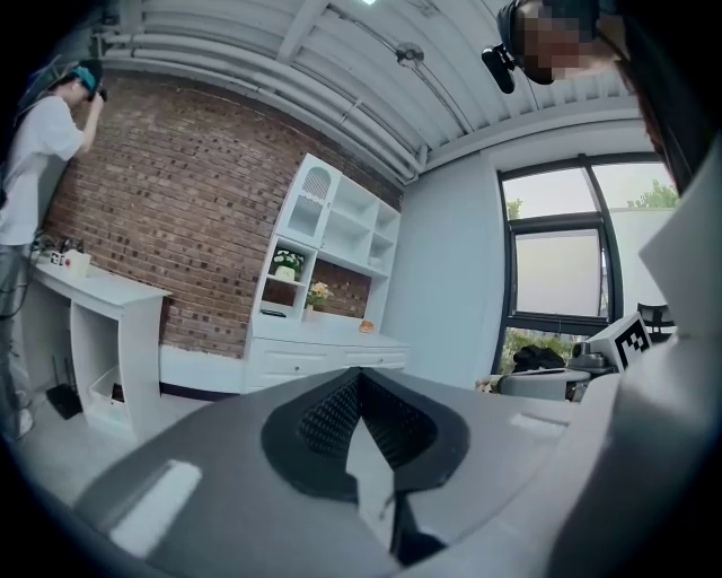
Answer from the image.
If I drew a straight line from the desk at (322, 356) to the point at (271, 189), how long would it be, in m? Close to 1.291 metres.
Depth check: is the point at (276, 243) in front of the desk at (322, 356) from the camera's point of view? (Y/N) N.
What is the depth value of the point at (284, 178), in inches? I'd estimate 47.8 inches.
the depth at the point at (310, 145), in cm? I'd say 132.3 centimetres.
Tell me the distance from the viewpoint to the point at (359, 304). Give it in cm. The camera is 171.6 centimetres from the point at (359, 304).
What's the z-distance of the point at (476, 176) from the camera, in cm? Its depth is about 133.8 centimetres.
